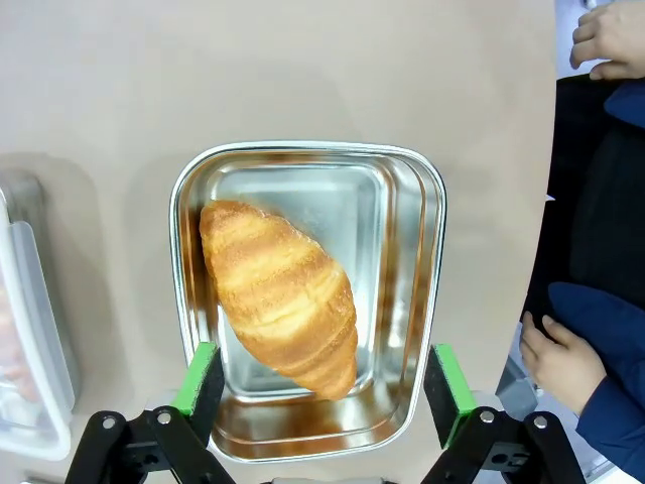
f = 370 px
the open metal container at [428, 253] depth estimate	18.5 cm
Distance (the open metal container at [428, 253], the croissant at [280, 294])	7.9 cm
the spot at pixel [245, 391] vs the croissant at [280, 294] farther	The spot at pixel [245, 391]
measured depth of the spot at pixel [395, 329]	22.2 cm
